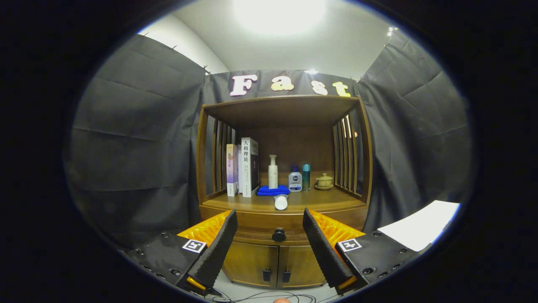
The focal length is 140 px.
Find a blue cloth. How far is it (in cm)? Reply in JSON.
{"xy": [264, 192], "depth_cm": 54.5}
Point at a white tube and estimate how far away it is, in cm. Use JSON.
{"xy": [280, 199], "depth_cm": 37.1}
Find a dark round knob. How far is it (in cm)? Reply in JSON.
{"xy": [279, 237], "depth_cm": 31.6}
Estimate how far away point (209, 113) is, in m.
0.47
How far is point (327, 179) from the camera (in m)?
0.59
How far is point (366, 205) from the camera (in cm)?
32.4
